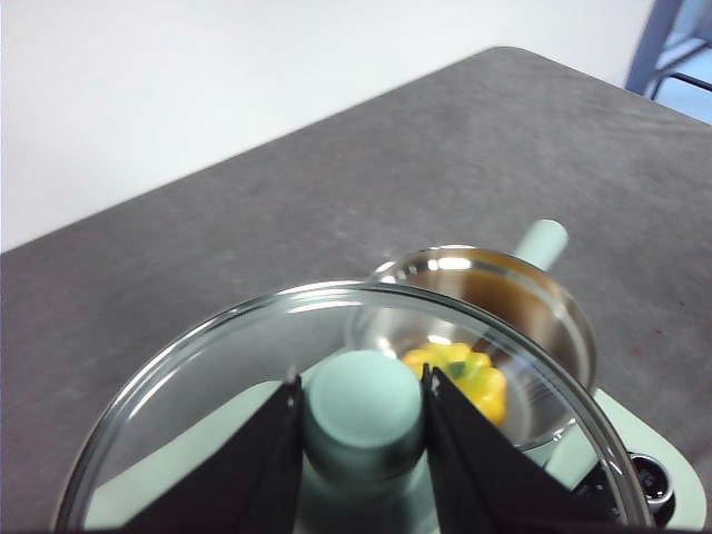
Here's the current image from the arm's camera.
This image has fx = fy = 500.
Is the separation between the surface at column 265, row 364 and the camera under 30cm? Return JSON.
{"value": true}

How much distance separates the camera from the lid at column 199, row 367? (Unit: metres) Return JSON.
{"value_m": 0.171}

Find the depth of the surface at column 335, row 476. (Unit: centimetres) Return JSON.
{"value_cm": 10.9}

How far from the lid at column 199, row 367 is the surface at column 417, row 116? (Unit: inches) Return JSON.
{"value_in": 27.0}

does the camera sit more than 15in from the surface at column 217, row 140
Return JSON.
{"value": true}

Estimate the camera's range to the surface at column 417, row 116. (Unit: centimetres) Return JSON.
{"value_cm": 78.7}

